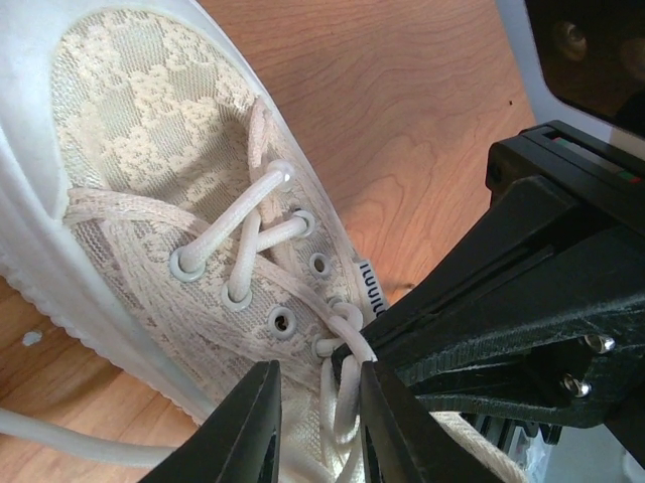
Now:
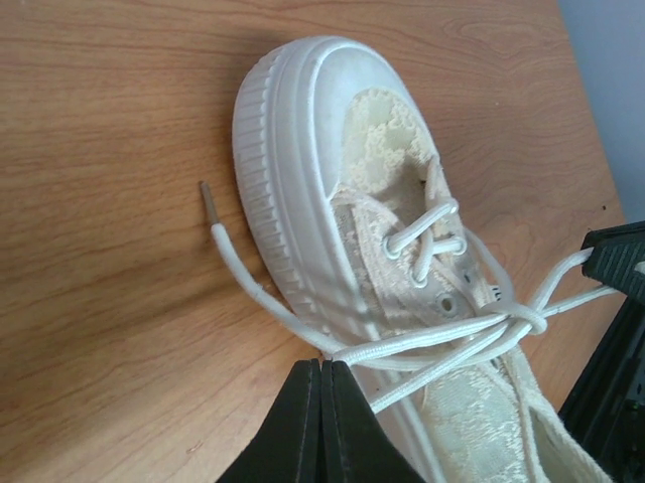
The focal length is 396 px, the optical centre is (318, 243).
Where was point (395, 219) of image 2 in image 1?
[190, 220]
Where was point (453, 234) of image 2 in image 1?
[296, 209]
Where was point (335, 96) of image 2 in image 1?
[17, 35]
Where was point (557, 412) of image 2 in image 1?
hidden
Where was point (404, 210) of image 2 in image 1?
[233, 182]
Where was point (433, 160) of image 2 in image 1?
[258, 105]
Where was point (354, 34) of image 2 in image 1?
out of view
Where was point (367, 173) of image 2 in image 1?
[155, 145]
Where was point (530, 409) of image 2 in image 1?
hidden
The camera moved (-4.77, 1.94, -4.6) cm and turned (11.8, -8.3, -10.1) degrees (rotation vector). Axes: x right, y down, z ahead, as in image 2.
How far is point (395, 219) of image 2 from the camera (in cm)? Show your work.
In image 1: (190, 220)
Lens distortion: small
Corrected for the turn = (190, 220) rotated by (-11.8, 8.3, 10.1) degrees = (249, 285)
Parallax in x = 249 - 395 = -146 px
Pixels from centre = 249 - 318 = -69 px
Depth = (focal length * move right - pixels from centre * move ahead) / parallax = (396 * (-4.77) - (-69) * (-4.6)) / (-146) = (-1888.92 - 317.4) / (-146) = -2206.32 / (-146) = 15.1 cm
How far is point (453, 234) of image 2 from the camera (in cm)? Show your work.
In image 1: (296, 209)
Lens distortion: small
Corrected for the turn = (296, 209) rotated by (-11.8, 8.3, 10.1) degrees = (353, 292)
Parallax in x = 353 - 453 = -100 px
Pixels from centre = 353 - 318 = 35 px
Depth = (focal length * move right - pixels from centre * move ahead) / parallax = (396 * (-4.77) - 35 * (-4.6)) / (-100) = (-1888.92 - (-161)) / (-100) = -1727.92 / (-100) = 17.3 cm
